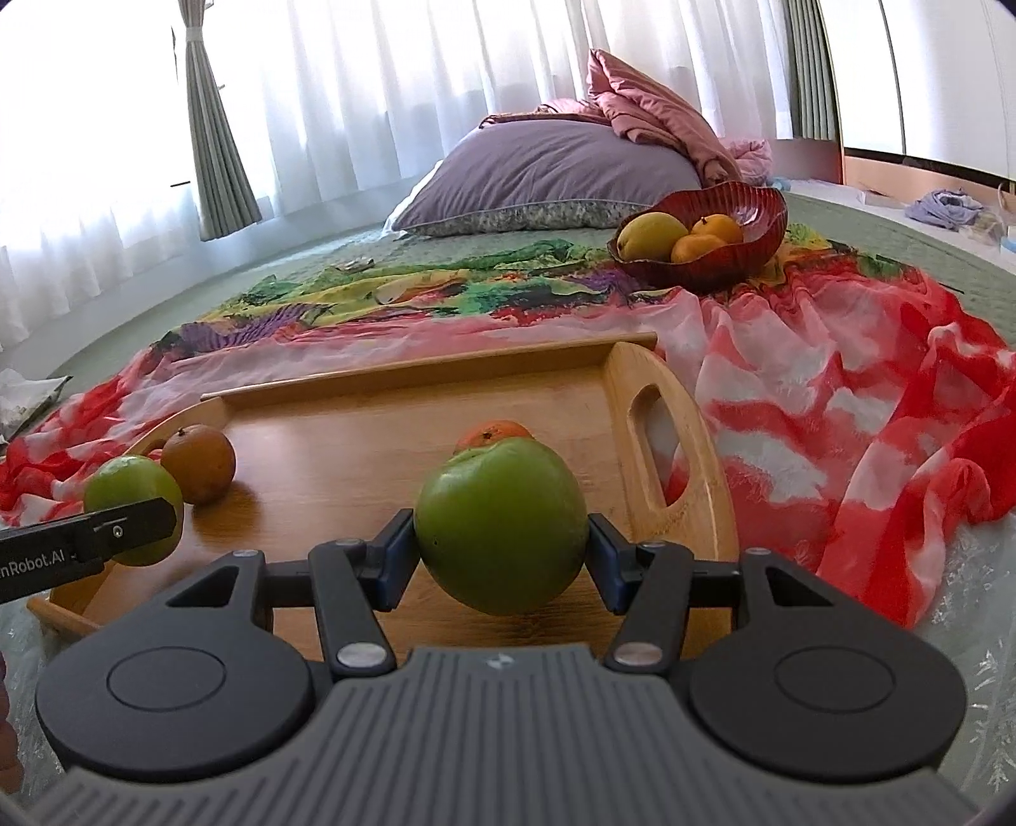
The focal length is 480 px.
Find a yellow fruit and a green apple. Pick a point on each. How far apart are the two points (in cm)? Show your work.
Yellow fruit: at (651, 236), depth ≈ 47.0 cm
Green apple: at (499, 520), depth ≈ 10.9 cm
Offset across the image ≈ 26.3 cm
Depth offset = 47.0 − 10.9 = 36.1 cm
Total distance = √(offset across the image² + depth offset²) = √(26.3² + 36.1²) = 44.7 cm
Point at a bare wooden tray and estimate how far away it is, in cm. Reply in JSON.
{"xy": [333, 451], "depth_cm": 28.0}
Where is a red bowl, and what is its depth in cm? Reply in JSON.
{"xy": [756, 208], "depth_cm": 46.2}
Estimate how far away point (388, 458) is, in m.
0.26
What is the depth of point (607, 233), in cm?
76.7
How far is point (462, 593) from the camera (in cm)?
11.6
